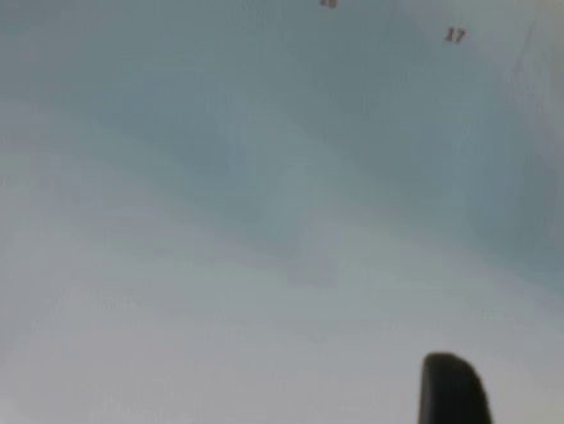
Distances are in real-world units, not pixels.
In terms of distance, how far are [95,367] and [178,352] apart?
2.4 centimetres

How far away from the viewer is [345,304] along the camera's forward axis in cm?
17.0

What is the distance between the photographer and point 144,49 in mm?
181

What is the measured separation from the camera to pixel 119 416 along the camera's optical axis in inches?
7.62

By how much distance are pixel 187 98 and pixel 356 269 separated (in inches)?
2.17

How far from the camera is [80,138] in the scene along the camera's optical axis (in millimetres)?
190

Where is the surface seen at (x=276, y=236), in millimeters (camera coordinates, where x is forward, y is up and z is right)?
(174, -6, -1)

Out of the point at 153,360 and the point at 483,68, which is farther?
the point at 153,360

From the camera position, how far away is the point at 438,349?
16.5cm

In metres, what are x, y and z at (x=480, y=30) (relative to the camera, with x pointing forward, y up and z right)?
(0.156, 0.037, 0.040)

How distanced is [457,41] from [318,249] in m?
0.053

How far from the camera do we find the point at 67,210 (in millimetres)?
193

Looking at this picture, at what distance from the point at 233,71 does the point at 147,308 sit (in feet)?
0.199

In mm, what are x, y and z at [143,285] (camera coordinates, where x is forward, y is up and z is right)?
(187, -18, -33)

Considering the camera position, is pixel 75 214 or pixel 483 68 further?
pixel 75 214

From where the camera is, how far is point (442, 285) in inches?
6.44

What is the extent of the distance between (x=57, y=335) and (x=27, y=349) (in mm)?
10

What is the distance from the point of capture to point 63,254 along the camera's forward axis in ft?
0.639

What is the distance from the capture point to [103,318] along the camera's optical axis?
192 mm

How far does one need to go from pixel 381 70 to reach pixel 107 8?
68 mm

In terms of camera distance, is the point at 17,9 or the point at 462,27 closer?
the point at 462,27
